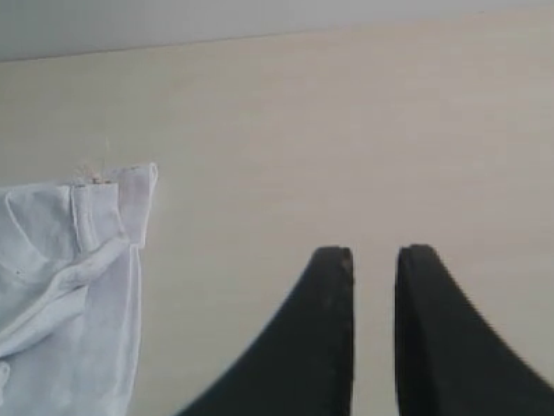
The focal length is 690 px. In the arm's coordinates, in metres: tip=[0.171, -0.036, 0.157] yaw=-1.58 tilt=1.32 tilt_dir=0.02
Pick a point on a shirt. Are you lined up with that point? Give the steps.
Shirt: pixel (23, 314)
Spot straight below the gripper: below the picture
Gap right in the picture ~ -0.175 m
Gap up in the picture ~ 0.133 m
Picture right, in the arm's axes = (cos(yaw), sin(yaw)) = (cos(-1.58), sin(-1.58)) = (-0.009, -1.000)
Picture up, in the arm's axes = (-sin(yaw), cos(yaw)) = (1.000, -0.009)
Move = gap right * picture right + gap up * picture up = -0.175 * (-0.009, -1.000) + 0.133 * (1.000, -0.009) = (0.135, 0.174) m
Goal = tip + move = (0.171, -0.036) + (0.135, 0.174) = (0.306, 0.138) m
Distance to move = sqrt(0.135**2 + 0.174**2) = 0.220 m
Lined up (within 0.02 m)? 0.220 >= 0.02, so no
